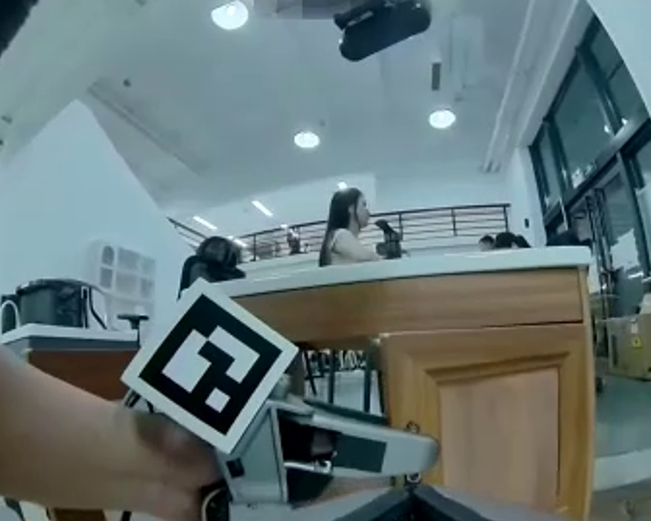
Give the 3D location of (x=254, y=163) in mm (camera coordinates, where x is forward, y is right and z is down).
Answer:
(7428, -1743, -2344)

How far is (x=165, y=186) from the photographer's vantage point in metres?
8.038

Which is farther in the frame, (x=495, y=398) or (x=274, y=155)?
(x=274, y=155)

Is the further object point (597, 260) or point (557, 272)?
point (597, 260)

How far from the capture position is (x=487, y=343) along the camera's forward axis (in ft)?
0.977

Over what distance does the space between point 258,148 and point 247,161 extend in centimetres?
56.8

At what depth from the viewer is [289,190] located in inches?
297.48

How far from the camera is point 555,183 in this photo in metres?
4.203

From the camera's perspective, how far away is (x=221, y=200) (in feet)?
26.542

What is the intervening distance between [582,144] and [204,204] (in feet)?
27.522

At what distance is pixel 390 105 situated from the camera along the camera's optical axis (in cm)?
562.3

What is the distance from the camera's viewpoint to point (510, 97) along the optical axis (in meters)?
4.380

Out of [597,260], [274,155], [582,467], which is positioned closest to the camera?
[582,467]

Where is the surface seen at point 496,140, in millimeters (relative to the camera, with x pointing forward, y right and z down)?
(5436, 3380, -2737)

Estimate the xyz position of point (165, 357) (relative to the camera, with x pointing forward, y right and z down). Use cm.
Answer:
(14.3, -8.4, 4.4)

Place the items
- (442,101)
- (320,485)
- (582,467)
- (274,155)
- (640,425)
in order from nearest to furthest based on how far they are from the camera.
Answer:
1. (320,485)
2. (582,467)
3. (640,425)
4. (442,101)
5. (274,155)

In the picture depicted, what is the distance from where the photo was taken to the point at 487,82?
15.049 ft

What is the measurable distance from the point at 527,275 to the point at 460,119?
652.1cm

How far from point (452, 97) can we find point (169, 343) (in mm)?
6386

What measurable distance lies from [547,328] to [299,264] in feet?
21.594

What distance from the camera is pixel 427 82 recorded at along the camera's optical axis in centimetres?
494.7

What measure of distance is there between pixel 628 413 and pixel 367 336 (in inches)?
50.60

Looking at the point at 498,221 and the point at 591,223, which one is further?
the point at 498,221
